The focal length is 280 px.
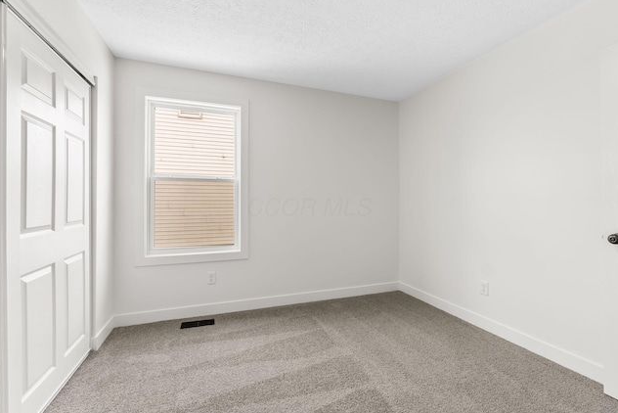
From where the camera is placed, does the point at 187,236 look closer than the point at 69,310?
No

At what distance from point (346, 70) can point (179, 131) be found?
5.95 ft

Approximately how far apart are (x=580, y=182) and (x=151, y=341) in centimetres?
341

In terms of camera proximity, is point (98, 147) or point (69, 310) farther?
point (98, 147)

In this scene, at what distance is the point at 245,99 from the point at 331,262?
6.82ft

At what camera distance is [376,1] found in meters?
1.91

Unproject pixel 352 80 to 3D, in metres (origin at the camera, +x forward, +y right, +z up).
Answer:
(3.11, 0.48, 1.37)

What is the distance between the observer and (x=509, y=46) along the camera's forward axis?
92.7 inches

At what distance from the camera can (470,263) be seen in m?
2.73

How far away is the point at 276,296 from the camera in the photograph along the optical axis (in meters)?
3.16

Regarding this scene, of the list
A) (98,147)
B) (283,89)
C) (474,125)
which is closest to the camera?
(98,147)

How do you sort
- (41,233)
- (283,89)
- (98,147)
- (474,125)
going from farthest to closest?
(283,89)
(474,125)
(98,147)
(41,233)

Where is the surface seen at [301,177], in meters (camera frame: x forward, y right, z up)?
(3.27, -0.09, 0.33)

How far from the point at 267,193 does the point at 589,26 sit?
9.24 feet

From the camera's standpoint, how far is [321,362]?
2.03 metres

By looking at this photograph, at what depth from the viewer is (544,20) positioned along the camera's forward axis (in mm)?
2078

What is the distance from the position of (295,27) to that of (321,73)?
797mm

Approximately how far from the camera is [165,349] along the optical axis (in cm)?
221

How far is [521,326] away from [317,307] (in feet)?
5.99

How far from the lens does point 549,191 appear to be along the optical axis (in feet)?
6.88

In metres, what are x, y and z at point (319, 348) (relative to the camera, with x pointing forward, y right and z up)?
(2.23, 0.08, -1.11)

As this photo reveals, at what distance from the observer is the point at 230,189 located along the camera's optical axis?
10.1 feet
